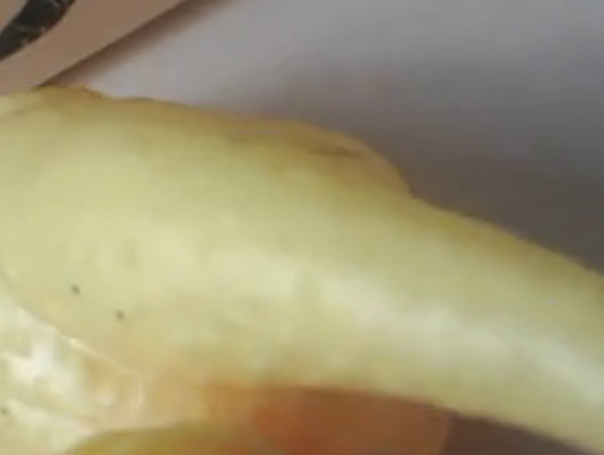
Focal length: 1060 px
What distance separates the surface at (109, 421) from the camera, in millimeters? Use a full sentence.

Relative to the camera, the surface at (109, 421) sits at a depth of 131 millimeters.

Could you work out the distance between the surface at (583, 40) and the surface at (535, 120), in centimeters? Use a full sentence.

The straight-line distance between the surface at (583, 40) and the surface at (535, 120) is 1.5 centimeters.

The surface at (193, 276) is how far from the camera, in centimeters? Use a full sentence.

The z-distance from the camera to the surface at (193, 276) is 11.5 centimeters.

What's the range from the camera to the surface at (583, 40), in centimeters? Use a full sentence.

From the viewpoint of this photo, the surface at (583, 40) is 19.1 centimeters away.

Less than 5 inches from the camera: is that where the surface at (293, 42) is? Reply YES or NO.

NO

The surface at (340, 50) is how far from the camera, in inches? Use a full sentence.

The surface at (340, 50) sits 8.3 inches from the camera.

